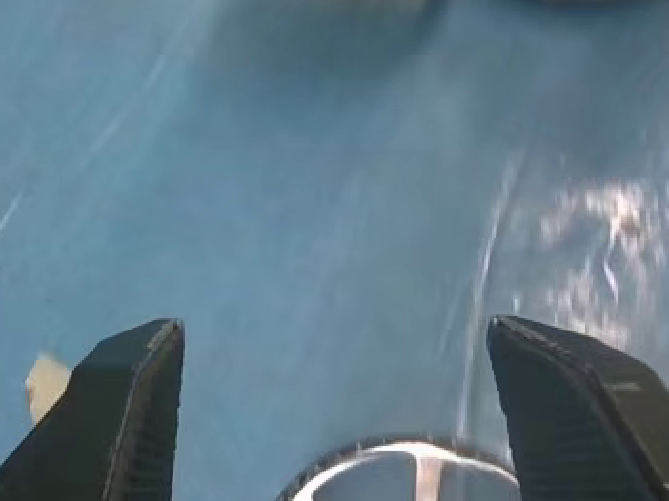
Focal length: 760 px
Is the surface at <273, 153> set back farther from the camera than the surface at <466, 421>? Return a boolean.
true
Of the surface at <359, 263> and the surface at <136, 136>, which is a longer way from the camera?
My answer is the surface at <136, 136>.
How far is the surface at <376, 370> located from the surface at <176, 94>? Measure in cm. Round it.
Estimated: 14 centimeters.
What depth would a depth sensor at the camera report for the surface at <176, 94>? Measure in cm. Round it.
30 centimeters, roughly.
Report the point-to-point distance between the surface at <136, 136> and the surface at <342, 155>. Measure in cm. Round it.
Roughly 9 centimeters.
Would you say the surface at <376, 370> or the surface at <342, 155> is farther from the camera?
The farther one is the surface at <342, 155>.
